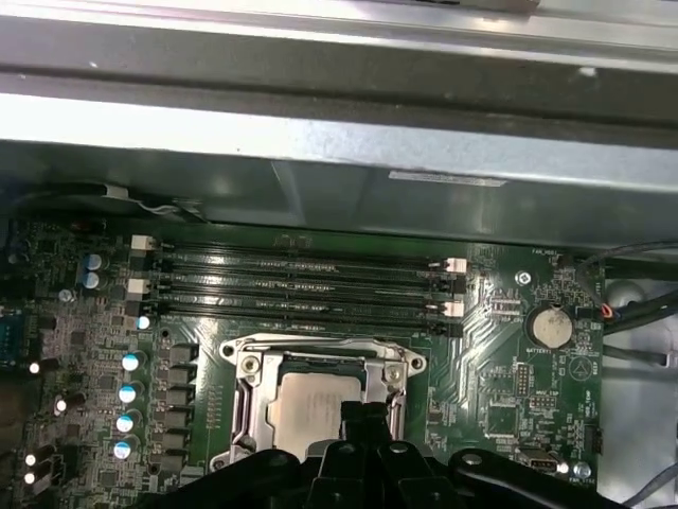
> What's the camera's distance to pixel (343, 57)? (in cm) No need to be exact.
6
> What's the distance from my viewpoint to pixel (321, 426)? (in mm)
199
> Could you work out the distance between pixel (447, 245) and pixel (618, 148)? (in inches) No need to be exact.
6
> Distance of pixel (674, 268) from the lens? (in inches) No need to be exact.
9
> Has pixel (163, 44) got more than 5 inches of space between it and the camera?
no
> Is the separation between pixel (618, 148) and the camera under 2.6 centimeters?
no
